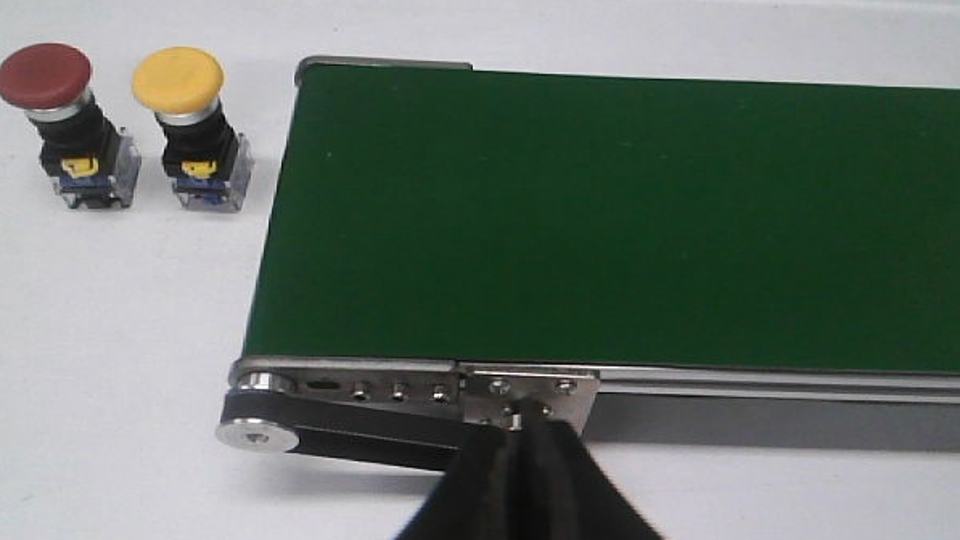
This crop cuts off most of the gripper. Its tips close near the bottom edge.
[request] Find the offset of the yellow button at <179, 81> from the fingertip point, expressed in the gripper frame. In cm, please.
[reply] left: 14.0 cm, then up: 3.8 cm, then forward: 25.9 cm
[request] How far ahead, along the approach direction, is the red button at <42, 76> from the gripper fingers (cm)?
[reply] 25.7 cm
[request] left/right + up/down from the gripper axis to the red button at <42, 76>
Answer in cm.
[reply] left: 19.7 cm, then up: 4.1 cm
